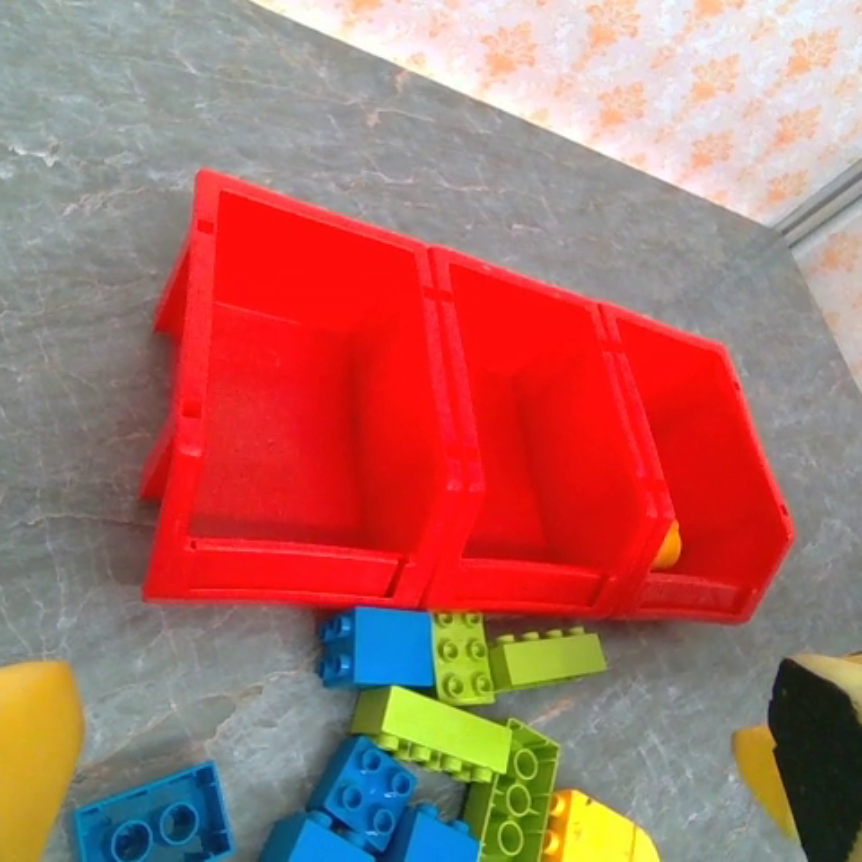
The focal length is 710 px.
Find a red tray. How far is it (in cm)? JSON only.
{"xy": [297, 571], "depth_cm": 28.7}
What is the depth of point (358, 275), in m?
0.368
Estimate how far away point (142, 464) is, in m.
0.318
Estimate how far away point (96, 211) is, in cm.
36.7
